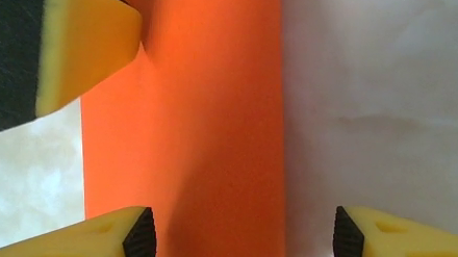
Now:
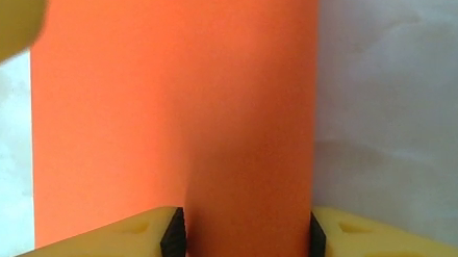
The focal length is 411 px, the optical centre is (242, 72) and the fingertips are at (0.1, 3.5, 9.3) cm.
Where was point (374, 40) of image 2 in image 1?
[405, 24]
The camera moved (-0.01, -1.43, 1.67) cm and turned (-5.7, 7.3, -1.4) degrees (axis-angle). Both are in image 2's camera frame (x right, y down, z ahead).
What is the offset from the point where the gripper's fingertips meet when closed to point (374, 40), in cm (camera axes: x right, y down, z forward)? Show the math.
Same point in image 1: (405, 24)
Lens distortion: small
Corrected for the turn = (405, 24) rotated by (5.7, -7.3, 1.4) degrees = (351, -12)
Parallax in y = -12 − 40 = -52 px
Pixels from centre = -12 − 72 = -84 px
Depth = (focal length × move down − pixels from centre × move ahead) / parallax = (411 × (-1.43) − (-84) × 1.67) / (-52) = (-587.73 − (-140.28)) / (-52) = -447.45 / (-52) = 8.6 cm
Right of the camera = (x − centre x) × depth / focal length = (374 − 242) × 8.6 / 411 = 2.8 cm
Down from the camera = (y − centre y) × depth / focal length = (40 − 72) × 8.6 / 411 = -0.7 cm
Offset = (right, down, depth) − fingertips = (2.8, -0.7, 8.6) − (0.1, 3.5, 9.3) = (2.7, -4.2, -0.7) cm
Between the fingers? no
